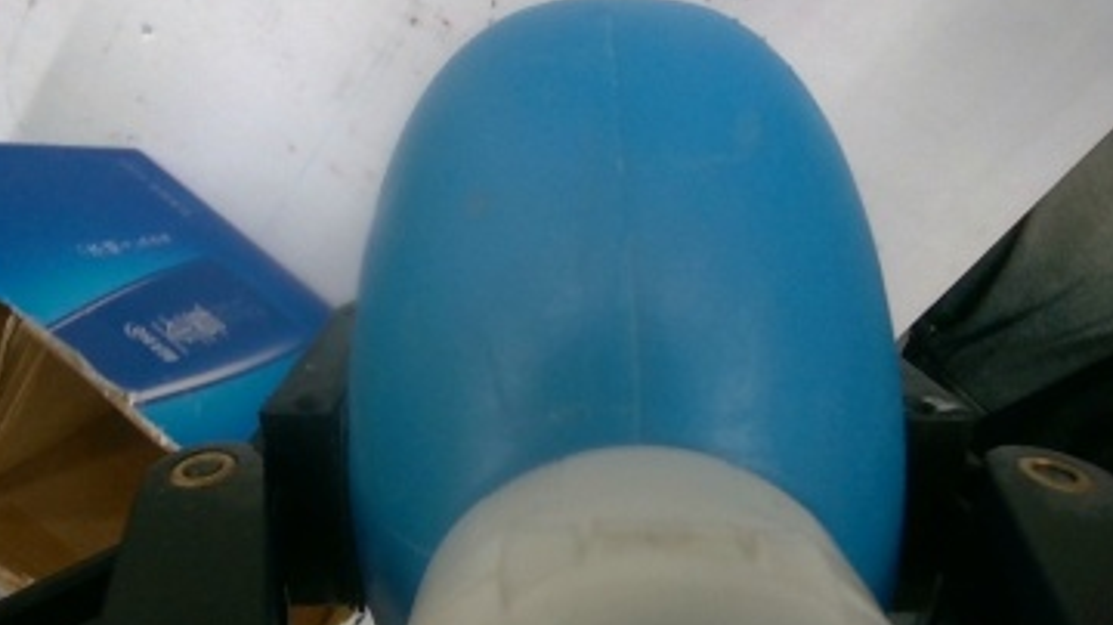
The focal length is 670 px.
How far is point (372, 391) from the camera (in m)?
0.077
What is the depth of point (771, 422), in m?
0.068
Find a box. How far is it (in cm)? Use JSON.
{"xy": [85, 329], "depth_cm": 23.5}
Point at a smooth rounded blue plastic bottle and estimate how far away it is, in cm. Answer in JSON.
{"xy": [622, 292], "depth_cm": 7.0}
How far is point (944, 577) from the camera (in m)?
0.078
